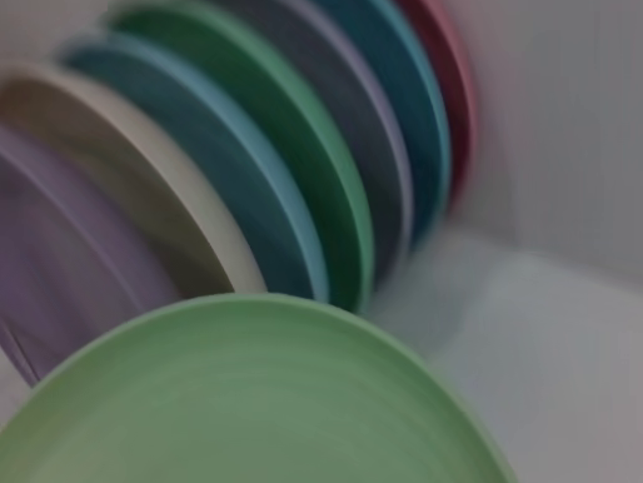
How far does point (537,453) lie from the point of view of this shot? Measure in inches. Digits only. 14.3
How far away does point (599,43) sit from the point where this was shot? Measure in inches. Digits only. 13.6
Give me the range from the camera to point (498,63). Measure in inches. Digits only. 15.0
Can you tell how far point (572,75) is from the camera? Measure in inches. Digits only. 14.3
